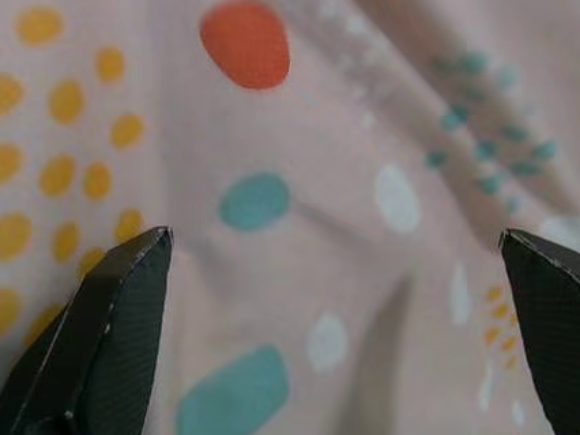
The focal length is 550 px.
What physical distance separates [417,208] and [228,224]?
5.8cm

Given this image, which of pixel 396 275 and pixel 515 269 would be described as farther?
pixel 396 275

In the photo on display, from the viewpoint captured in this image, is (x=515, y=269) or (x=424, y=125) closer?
(x=515, y=269)

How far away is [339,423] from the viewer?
14.7 cm

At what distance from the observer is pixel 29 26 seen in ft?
0.28

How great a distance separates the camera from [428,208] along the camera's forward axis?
6.18 inches

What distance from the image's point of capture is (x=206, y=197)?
0.12 m

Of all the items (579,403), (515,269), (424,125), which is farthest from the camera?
(424,125)

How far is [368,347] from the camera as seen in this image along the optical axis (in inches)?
5.99

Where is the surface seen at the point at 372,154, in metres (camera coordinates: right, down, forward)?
(0.021, -0.016, 0.142)

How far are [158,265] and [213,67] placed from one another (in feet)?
0.14

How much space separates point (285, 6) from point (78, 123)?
52 mm

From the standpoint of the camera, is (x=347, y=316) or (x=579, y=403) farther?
(x=347, y=316)

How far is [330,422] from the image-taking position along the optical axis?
145 millimetres

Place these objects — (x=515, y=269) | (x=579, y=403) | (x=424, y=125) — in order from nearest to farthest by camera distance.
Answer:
(x=579, y=403) → (x=515, y=269) → (x=424, y=125)

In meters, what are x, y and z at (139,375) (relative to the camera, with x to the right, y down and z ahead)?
(-0.023, 0.024, 0.088)

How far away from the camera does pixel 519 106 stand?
0.16m

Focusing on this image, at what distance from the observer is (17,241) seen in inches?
3.57

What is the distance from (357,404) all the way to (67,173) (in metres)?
0.10

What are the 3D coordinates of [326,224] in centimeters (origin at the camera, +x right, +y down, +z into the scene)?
(0.9, 0.2, 13.6)

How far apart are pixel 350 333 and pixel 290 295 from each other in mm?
23

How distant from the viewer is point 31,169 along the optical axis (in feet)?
0.30

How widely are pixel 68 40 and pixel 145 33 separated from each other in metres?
0.02
